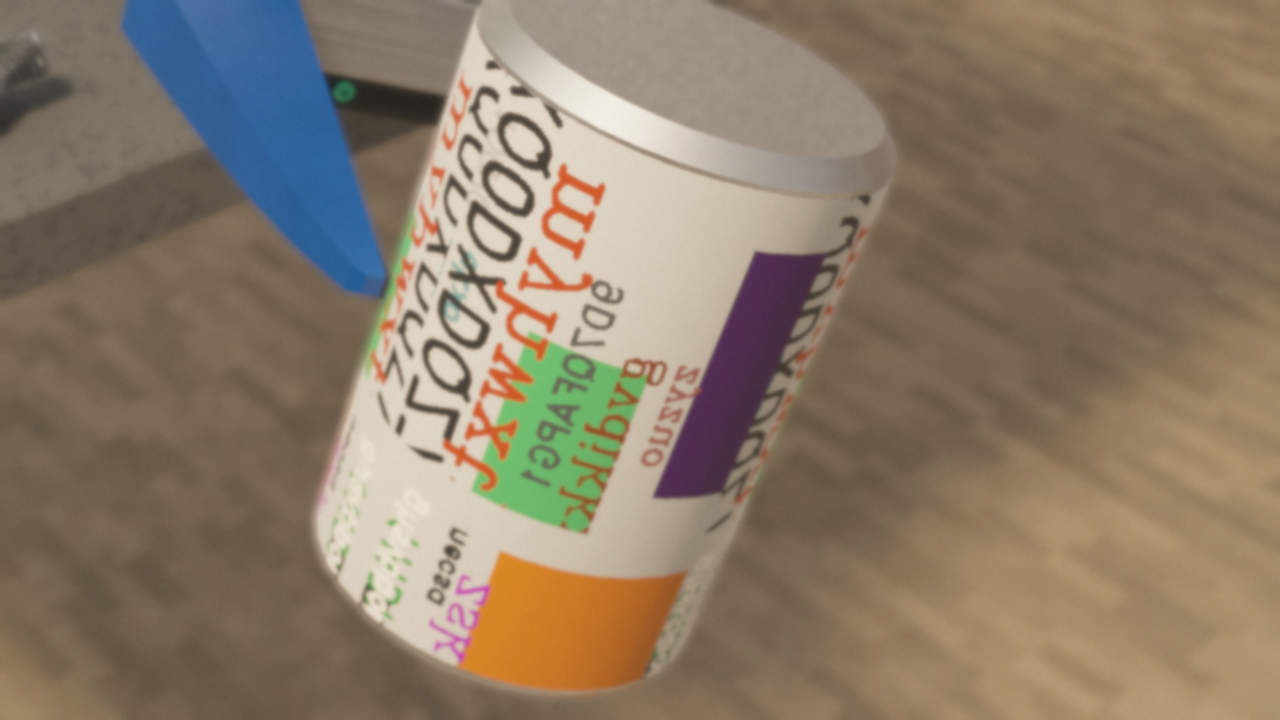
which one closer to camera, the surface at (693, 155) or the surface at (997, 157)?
surface at (693, 155)
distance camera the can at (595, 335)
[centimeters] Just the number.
30
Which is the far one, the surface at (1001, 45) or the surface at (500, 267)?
surface at (1001, 45)
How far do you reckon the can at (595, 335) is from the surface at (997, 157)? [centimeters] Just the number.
197
